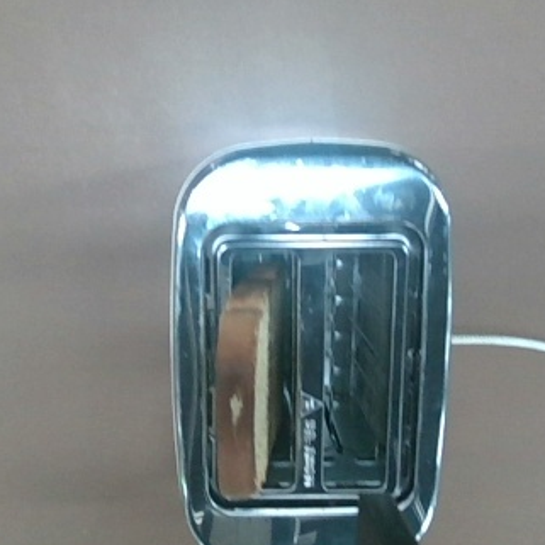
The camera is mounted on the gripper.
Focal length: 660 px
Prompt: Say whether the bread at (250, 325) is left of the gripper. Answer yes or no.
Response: no

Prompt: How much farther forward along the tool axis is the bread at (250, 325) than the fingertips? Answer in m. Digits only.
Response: 0.161

